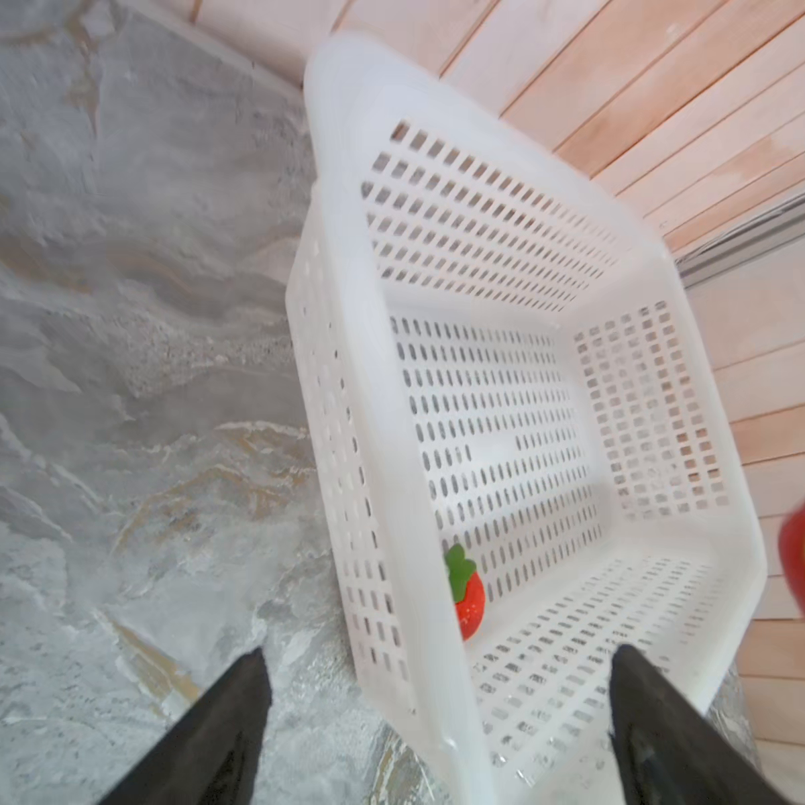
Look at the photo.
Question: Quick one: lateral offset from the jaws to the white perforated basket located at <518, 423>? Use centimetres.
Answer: right 5.9 centimetres

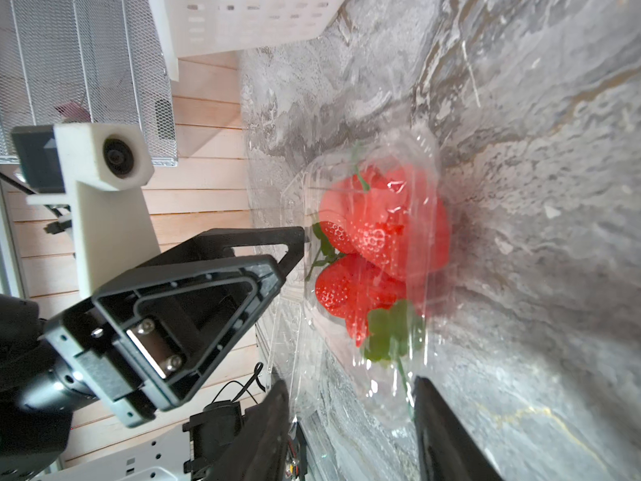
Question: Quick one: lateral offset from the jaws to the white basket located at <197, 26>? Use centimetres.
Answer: left 8.6 centimetres

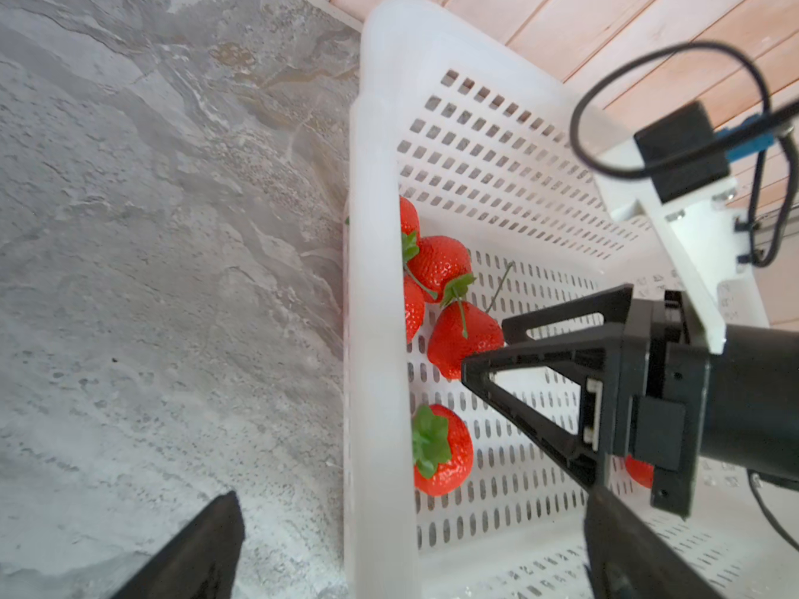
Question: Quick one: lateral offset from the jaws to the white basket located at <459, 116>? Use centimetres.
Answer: right 2.5 centimetres

